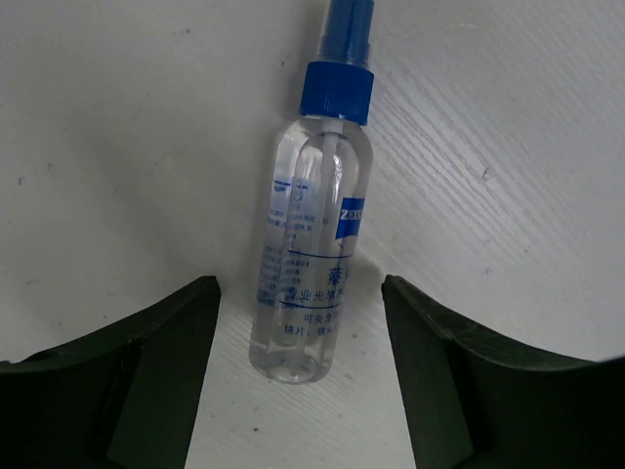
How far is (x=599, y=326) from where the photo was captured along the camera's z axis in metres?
0.17

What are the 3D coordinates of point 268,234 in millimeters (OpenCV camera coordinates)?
(-16, -2, 130)

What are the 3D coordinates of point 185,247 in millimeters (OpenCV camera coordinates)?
(-49, 3, 144)

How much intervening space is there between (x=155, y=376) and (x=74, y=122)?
0.309 ft

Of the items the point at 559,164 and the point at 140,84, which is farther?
the point at 559,164

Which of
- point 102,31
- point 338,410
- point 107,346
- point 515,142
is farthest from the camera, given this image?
point 338,410

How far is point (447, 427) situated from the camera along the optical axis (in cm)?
7.8

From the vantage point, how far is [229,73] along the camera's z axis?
13.1 centimetres

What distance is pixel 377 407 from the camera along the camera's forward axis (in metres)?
0.17

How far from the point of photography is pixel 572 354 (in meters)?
0.17

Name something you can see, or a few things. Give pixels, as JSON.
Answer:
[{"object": "clear blue-capped tube", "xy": [312, 243]}]

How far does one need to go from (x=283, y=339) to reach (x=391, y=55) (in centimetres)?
10.6

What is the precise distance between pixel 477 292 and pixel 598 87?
0.09 m

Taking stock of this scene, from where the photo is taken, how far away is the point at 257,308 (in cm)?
14.5

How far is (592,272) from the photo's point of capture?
16.2 centimetres

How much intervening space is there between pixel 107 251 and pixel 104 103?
0.174ft

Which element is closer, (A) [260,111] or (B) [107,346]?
(B) [107,346]

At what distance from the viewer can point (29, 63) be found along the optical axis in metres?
0.12
